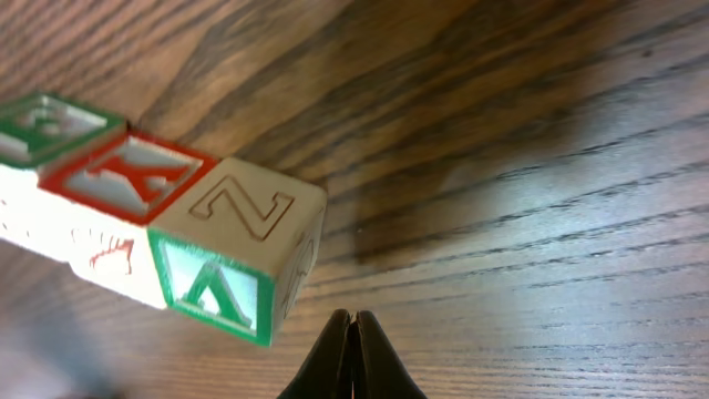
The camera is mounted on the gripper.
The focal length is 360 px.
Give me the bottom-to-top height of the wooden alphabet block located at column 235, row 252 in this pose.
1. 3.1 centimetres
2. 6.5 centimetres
1. 3.1 centimetres
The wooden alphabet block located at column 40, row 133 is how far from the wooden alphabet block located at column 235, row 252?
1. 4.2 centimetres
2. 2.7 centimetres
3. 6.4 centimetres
3. 6.4 centimetres
